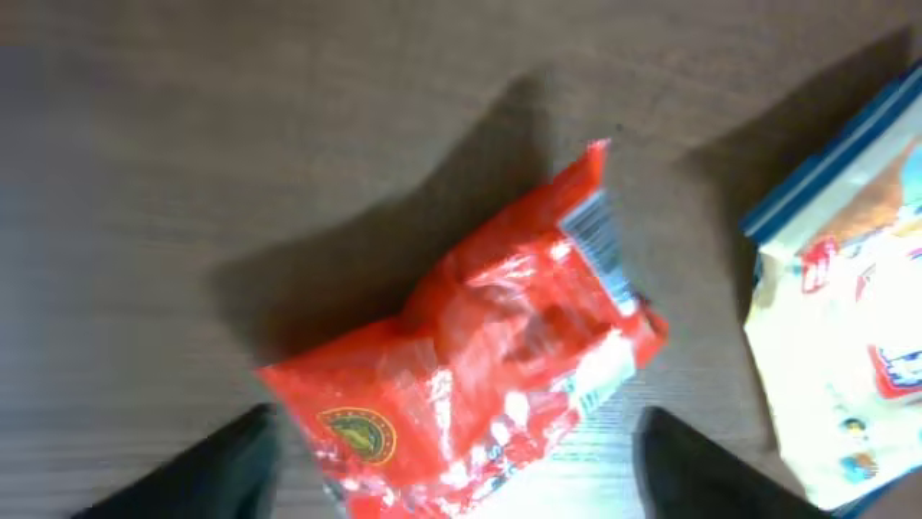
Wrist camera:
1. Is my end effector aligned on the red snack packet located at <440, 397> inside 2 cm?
no
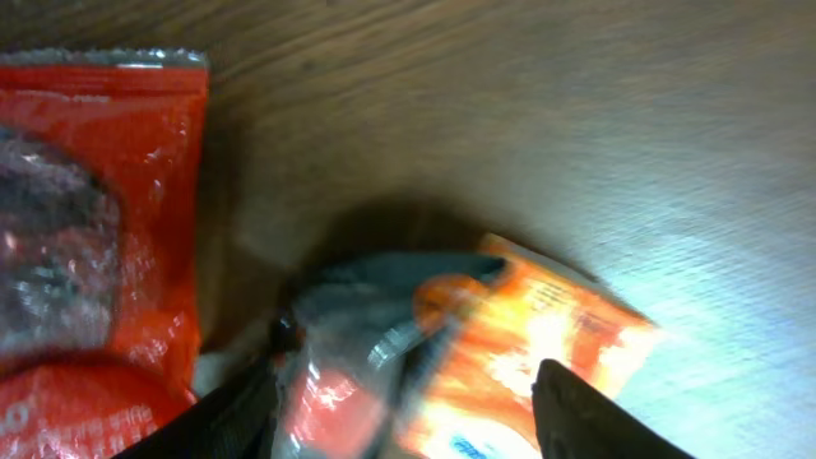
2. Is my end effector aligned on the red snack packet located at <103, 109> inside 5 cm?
no
